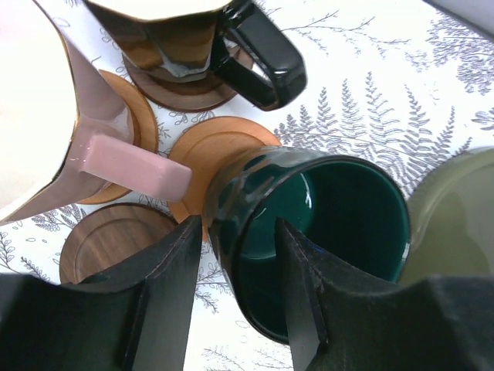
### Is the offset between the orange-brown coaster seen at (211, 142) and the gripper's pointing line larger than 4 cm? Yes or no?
No

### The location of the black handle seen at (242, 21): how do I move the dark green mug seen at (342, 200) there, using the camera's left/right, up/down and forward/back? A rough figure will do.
Left 6 cm / up 7 cm / back 7 cm

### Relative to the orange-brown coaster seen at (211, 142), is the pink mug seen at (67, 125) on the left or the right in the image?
Left

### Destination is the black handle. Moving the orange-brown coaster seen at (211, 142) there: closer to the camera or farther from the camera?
Closer

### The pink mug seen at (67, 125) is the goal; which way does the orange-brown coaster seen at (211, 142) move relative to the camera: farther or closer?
Closer

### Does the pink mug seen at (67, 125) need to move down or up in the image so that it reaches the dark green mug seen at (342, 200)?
Down

